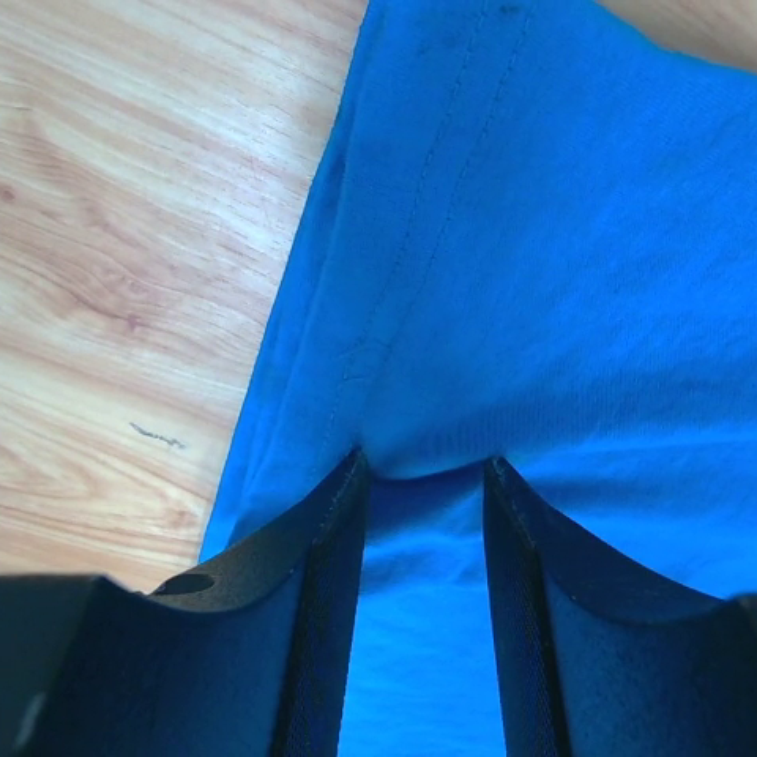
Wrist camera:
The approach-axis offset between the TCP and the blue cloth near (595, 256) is 0.019 m.
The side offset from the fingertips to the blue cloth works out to 0.035 m right.
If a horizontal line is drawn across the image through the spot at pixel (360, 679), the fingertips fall above it.
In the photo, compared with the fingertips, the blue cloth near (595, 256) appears higher.
